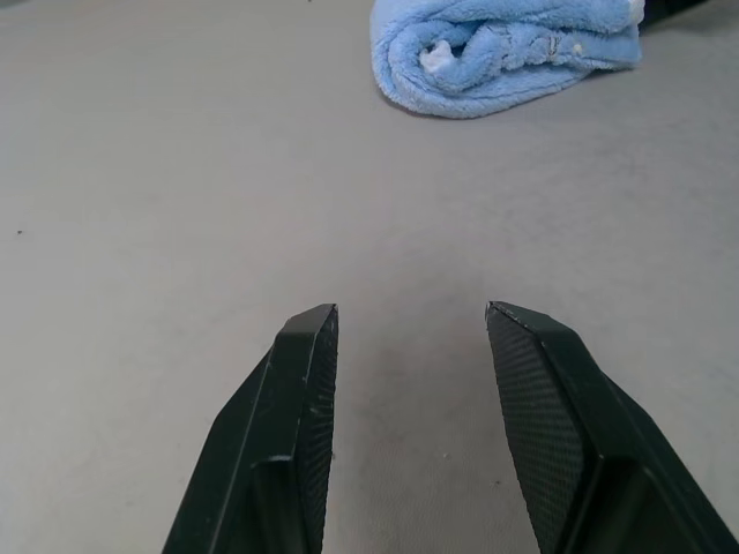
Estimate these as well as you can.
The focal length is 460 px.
**I'm trying to tell which is farther from the camera, the point at (539,283) or the point at (299,442).**
point at (539,283)

**From the camera's point of view, is the point at (582,46) more than 10 cm away?**
Yes.

**Give the depth of the point at (288,391) relative to the camera. Use cm. Just the number.**
6.8

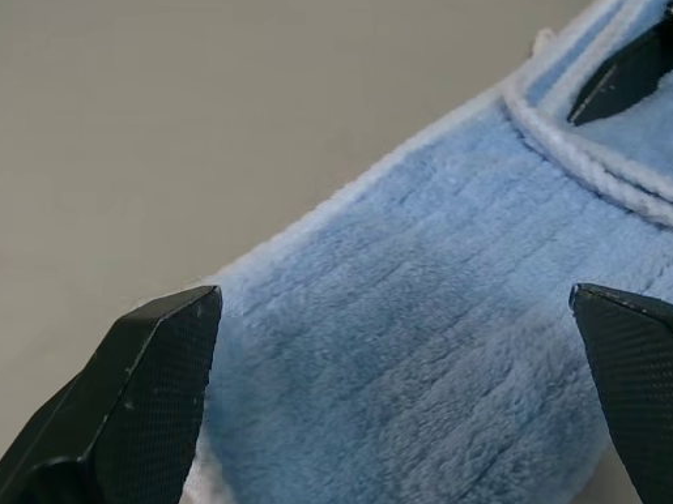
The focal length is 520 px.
**I'm trying to tell which is farther from the camera, the point at (404,385) or the point at (511,273).**
point at (511,273)

**From the camera's point of view, is the point at (663,418) more than 10 cm away?**
No.

**Give the depth of the point at (642,210) relative to the camera. Use cm. Just the number.**
17.5

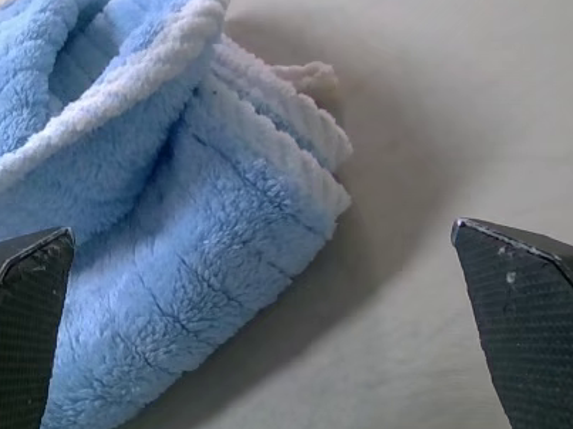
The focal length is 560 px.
**I'm trying to tell which is farther from the camera, the point at (135,308) or the point at (283,13).**
point at (283,13)

**From the camera's point of view, is the point at (394,85) more than 39 cm away?**
No.

**Give the depth of the point at (491,115) relative to the camera. Use cm. Just the number.**
15.3

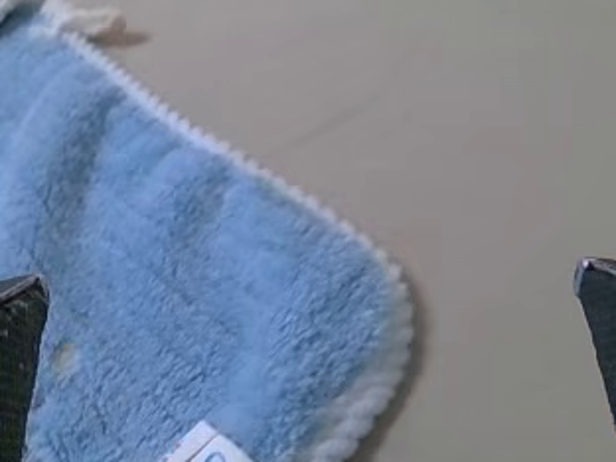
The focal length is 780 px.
**I'm trying to tell which is farther from the camera, the point at (350,243) or the point at (93,172).**
point at (93,172)

**From the camera's point of view, is the point at (58,243) more than 45 cm away?**
No.

**Give the depth of the point at (168,186) relative to the camera. Use cm. Just the number.**
23.2

